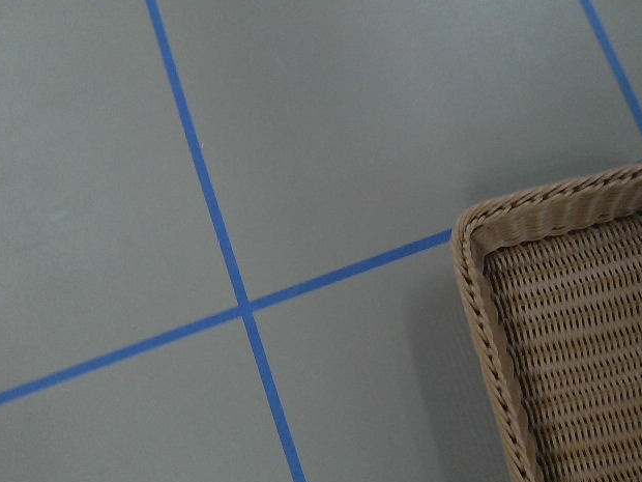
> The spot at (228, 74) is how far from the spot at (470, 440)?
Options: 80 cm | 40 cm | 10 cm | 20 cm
40 cm
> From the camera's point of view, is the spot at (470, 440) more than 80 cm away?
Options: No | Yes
No
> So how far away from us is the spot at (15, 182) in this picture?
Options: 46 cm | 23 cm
46 cm
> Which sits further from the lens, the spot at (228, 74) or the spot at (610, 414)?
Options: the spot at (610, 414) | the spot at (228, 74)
the spot at (228, 74)
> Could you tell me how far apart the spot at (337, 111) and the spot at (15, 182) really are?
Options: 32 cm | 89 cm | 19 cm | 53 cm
32 cm
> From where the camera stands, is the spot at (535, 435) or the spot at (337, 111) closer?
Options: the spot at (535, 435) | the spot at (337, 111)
the spot at (535, 435)
